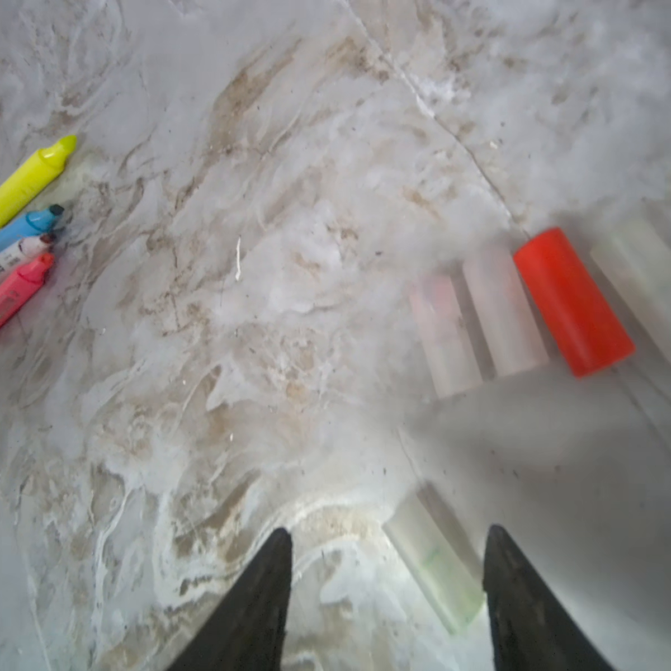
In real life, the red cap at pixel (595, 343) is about 38 mm long.
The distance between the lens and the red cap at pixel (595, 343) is 98 mm.
